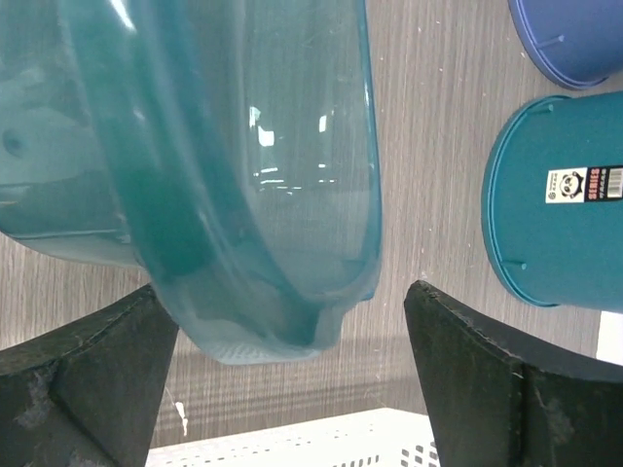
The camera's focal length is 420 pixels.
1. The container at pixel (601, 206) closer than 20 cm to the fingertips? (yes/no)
No.
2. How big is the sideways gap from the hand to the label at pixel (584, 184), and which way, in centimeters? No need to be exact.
Right by 25 cm.
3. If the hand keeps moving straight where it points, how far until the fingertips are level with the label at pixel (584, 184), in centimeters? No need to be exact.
18 cm.
